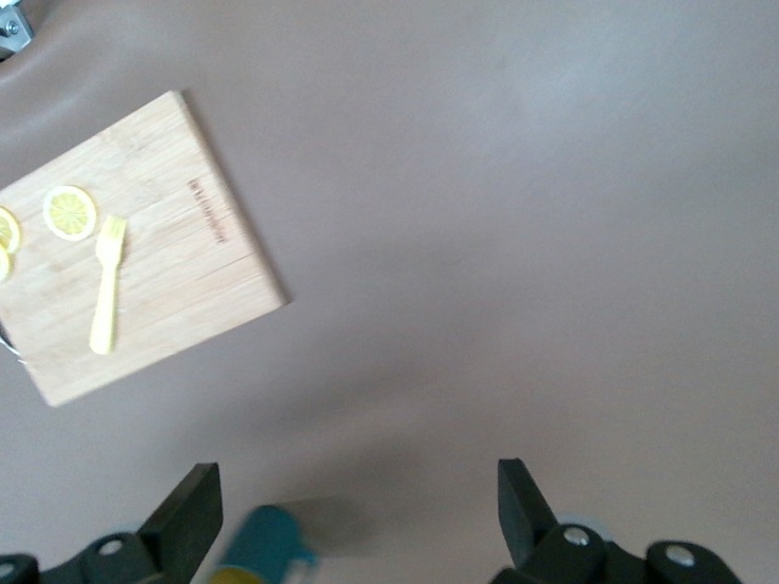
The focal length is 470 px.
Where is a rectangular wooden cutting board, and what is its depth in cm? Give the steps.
Position in the image: (196, 279)
Edges: (63, 154), (168, 356)
Span in pixels = √((168 - 63)² + (356 - 154)²) = 228 px
Actual span ≈ 23.4 cm
Depth = focal length · actual span / span in pixels = 470 · 23.4 / 228 = 48.2 cm
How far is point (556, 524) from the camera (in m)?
0.114
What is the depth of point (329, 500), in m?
0.569
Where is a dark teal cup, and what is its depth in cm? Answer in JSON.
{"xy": [265, 546], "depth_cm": 51.2}
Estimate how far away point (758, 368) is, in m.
0.457
